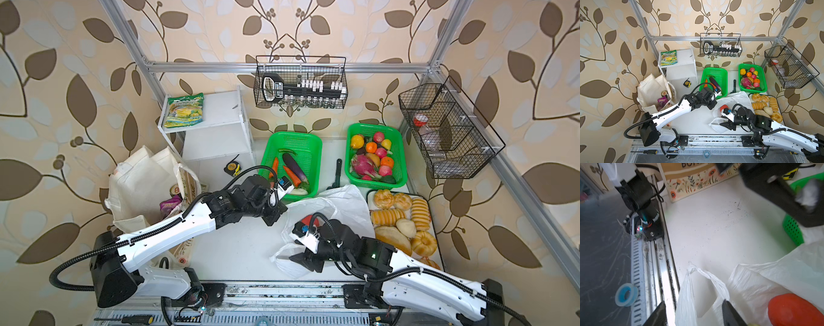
Under 9 inches from my fingertips to the twisted bag handle at column 686, row 302? Answer yes or no. Yes
